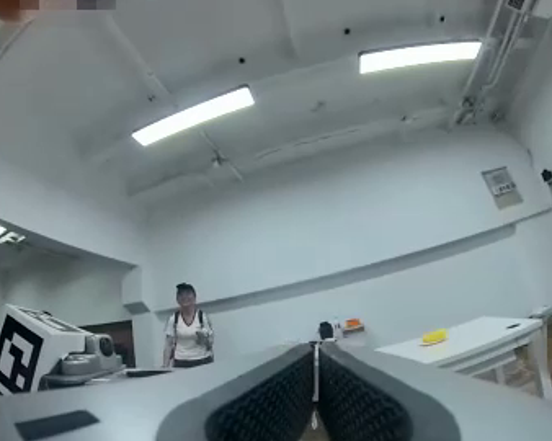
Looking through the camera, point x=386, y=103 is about 2.7 m away.
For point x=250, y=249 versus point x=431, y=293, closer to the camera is point x=431, y=293.
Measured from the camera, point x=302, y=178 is 3.2 m away.
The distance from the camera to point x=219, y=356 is 2.9 m.
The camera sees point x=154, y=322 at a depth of 3.2 m.
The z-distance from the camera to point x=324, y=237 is 2.8 m.
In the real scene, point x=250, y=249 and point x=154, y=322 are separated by 1.7 m, point to point.
